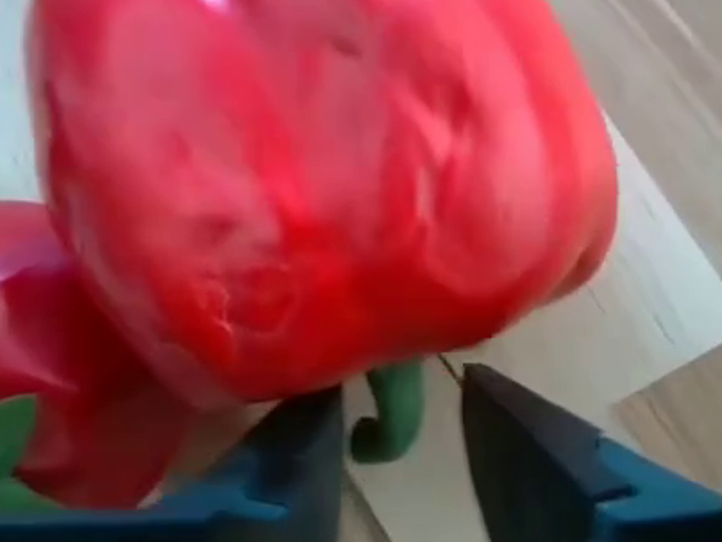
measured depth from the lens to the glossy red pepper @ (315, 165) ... 0.073 meters
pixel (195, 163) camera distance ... 0.072 meters
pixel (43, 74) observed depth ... 0.073 meters
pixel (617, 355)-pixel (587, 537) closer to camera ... pixel (587, 537)
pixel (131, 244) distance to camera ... 0.073 meters
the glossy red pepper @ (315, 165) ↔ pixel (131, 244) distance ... 0.025 meters
